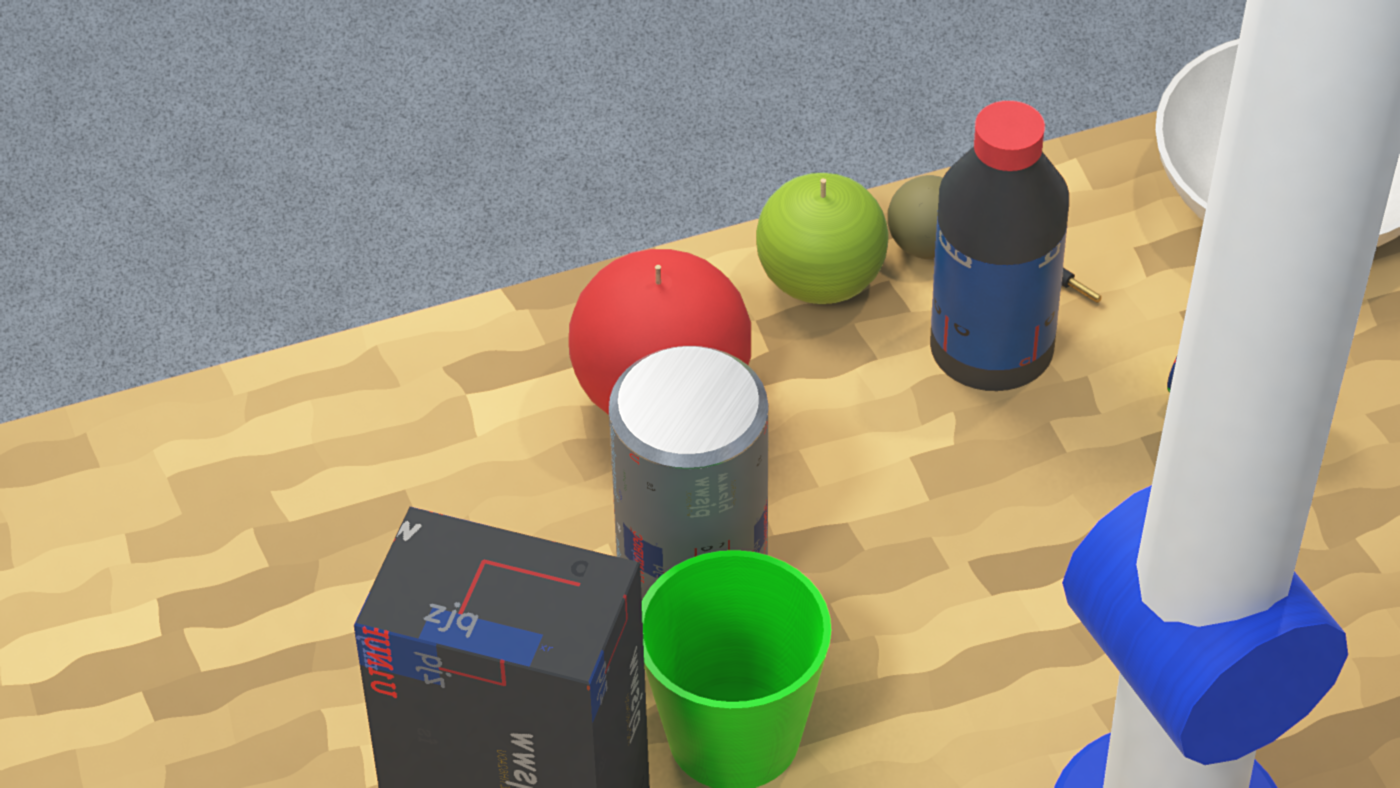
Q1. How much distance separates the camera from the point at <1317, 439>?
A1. It's 1.14 m away.

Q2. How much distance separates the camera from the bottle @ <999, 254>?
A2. It's 1.47 m away.

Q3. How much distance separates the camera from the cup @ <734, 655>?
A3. It's 1.42 m away.

